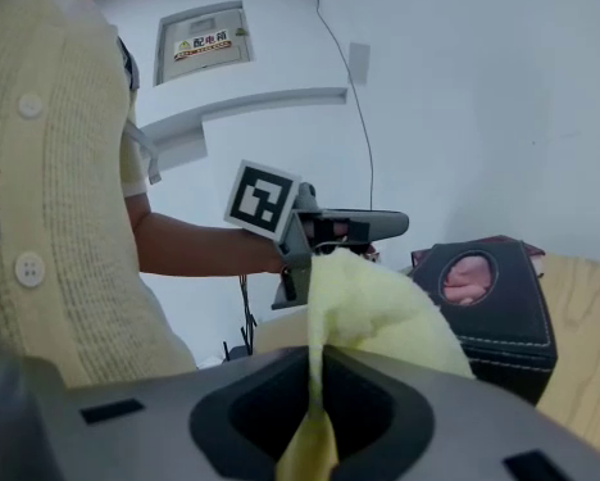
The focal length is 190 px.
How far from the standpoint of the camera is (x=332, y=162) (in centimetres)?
81.6

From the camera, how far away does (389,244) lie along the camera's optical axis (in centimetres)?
89.2

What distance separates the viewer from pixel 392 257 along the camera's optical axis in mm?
883

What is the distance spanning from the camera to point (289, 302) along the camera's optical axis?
210mm

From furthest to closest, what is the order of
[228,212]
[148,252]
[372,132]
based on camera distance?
[372,132]
[148,252]
[228,212]

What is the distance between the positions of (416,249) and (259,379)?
2.725 ft

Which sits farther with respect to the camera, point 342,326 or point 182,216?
point 182,216

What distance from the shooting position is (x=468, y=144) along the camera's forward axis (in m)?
0.415

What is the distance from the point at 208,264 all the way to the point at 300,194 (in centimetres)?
13.5

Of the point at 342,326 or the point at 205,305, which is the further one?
the point at 205,305

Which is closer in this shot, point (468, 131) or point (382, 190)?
point (468, 131)

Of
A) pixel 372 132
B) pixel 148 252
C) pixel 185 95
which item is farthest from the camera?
pixel 372 132

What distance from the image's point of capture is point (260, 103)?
0.732m

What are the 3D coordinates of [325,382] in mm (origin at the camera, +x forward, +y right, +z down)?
(89, 13, 77)

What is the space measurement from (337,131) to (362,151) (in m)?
0.147

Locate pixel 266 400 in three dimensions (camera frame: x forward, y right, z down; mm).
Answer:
(61, -14, 62)

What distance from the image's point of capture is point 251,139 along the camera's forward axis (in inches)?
29.38

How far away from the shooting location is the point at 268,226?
6.91 inches

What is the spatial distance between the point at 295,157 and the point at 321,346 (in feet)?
2.632

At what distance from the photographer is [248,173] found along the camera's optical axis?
176 millimetres

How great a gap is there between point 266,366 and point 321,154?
33.59 inches

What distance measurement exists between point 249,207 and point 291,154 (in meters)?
0.688

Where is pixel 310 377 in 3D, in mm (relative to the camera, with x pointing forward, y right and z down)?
(90, 5, 74)
